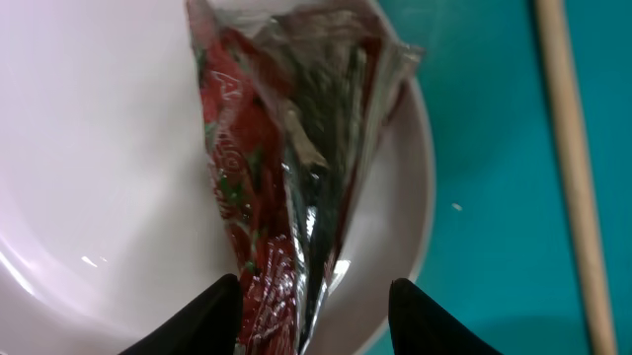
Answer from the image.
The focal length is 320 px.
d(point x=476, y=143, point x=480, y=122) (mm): 7
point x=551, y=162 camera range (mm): 115
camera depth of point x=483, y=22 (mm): 102
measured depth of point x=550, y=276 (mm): 131
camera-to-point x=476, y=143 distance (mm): 115
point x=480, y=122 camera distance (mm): 112
